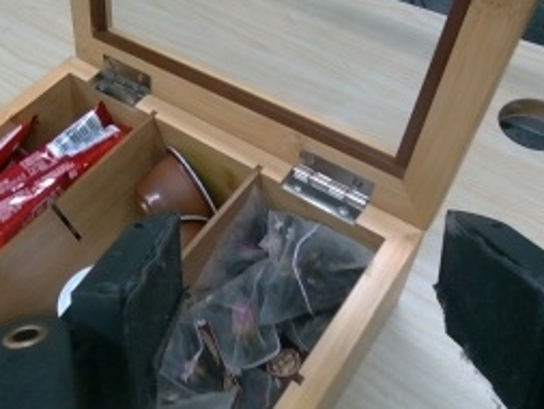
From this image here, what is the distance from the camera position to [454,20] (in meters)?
0.158

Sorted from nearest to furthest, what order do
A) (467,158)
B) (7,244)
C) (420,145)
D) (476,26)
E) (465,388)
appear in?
(476,26) → (420,145) → (7,244) → (465,388) → (467,158)

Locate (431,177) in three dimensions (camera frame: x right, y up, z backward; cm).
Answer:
(6.4, 1.1, -18.7)

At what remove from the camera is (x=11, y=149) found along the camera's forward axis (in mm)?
241

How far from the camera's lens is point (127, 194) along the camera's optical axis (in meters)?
0.257

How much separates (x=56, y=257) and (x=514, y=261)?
0.219 m

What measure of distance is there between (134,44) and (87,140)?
59mm

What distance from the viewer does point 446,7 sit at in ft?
0.561

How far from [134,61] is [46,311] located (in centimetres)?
14.1

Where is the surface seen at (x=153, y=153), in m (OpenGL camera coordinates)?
(-0.065, 0.028, -0.258)

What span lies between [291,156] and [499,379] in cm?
15.7

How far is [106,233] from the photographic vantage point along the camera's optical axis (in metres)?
0.257

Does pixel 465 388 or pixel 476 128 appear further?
pixel 465 388

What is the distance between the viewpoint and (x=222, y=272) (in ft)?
0.722

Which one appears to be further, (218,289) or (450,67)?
(218,289)

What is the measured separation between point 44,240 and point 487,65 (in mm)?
203

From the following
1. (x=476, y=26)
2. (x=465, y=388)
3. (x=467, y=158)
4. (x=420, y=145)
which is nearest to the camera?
(x=476, y=26)

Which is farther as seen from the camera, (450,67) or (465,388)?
(465,388)

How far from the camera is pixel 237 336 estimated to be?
0.622ft

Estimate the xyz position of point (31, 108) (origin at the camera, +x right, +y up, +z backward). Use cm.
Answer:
(-13.5, 5.4, -26.2)

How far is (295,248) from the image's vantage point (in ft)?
0.657

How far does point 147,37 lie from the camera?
0.854 feet
